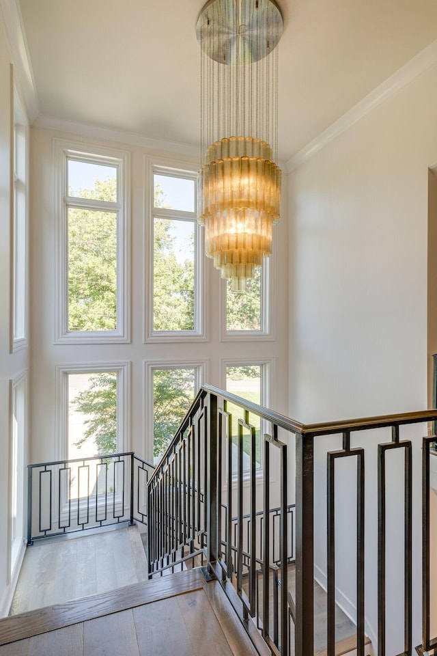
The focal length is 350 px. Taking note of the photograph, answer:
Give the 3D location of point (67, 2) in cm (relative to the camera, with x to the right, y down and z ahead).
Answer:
(-111, -241, 256)

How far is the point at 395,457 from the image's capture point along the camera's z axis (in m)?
3.24

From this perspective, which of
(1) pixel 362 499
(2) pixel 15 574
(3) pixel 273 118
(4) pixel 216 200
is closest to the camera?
(1) pixel 362 499

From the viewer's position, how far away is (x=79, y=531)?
4168 mm

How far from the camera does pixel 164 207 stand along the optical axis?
4730 millimetres

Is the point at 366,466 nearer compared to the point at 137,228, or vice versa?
the point at 366,466

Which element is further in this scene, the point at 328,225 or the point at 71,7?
the point at 328,225

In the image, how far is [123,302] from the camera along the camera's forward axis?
4.44 metres

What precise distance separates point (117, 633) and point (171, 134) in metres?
4.75

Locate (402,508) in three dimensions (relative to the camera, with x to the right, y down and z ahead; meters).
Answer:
(1.68, 1.65, 3.16)

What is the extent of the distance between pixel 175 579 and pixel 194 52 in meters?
3.86

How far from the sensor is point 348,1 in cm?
251

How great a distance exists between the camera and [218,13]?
8.32 ft

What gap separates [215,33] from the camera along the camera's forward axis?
2.71 meters

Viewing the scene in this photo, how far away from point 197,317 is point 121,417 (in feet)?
5.42

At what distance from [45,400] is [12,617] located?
2.90 metres

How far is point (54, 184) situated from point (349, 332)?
153 inches

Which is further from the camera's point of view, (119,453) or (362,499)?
(119,453)

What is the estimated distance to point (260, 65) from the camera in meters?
3.12

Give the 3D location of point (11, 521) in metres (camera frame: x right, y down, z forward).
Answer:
(-1.81, 1.70, 3.04)

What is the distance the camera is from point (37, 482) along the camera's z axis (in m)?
4.05

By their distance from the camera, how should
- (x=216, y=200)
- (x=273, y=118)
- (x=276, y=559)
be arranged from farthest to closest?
1. (x=276, y=559)
2. (x=273, y=118)
3. (x=216, y=200)

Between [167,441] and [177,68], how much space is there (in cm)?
423
